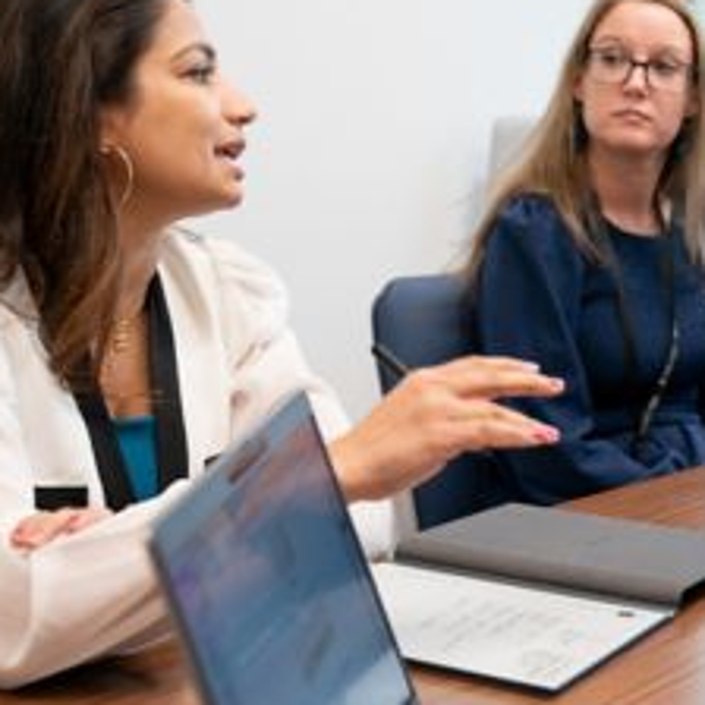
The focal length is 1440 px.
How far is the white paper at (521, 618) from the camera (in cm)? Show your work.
Opposite edges: (371, 567), (667, 618)
Actual size ~ 23.9 cm
Apparent size = sqrt((667 - 371)**2 + (618 - 567)**2) = 300 px
Depth = focal length * actual size / apparent size = 1440 * 23.9 / 300 = 114.7 cm
